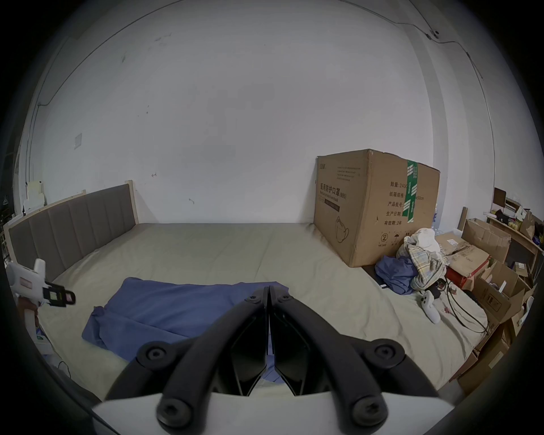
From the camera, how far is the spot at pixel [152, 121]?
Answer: 89.9 cm
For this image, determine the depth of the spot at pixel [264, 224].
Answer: 114.5 cm
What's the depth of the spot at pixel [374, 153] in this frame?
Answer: 49.3 cm
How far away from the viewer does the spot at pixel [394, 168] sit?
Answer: 50.8 cm
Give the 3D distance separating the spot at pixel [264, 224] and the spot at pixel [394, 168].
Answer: 87.4 cm
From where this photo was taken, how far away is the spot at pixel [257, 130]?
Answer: 100.4 cm
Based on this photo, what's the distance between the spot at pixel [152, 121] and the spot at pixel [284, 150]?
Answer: 109.9 cm
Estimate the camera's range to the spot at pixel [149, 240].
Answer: 81.2 cm
